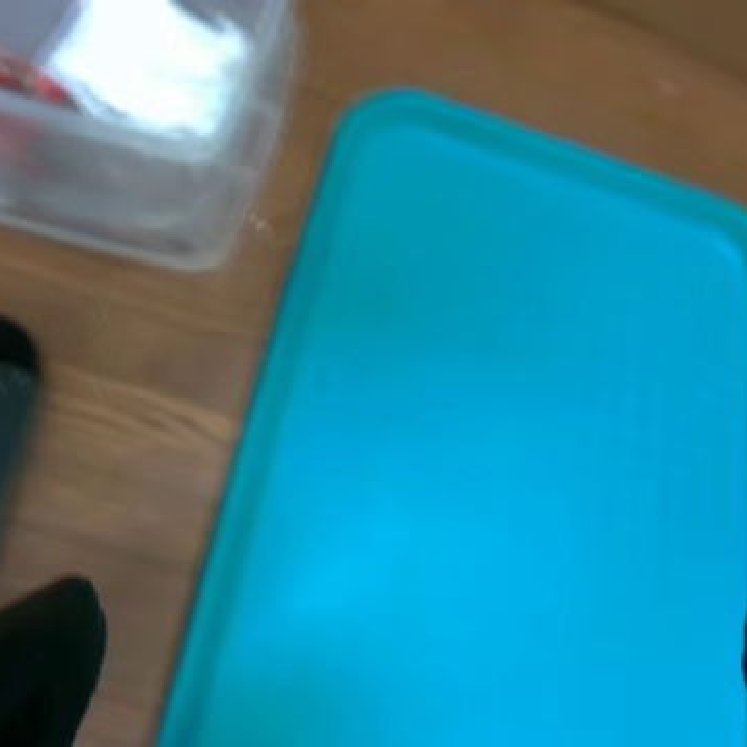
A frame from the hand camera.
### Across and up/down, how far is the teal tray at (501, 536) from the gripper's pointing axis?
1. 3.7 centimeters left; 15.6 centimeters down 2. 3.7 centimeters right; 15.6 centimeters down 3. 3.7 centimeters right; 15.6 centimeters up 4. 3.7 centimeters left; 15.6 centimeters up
2

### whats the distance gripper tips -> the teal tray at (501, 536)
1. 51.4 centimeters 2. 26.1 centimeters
2

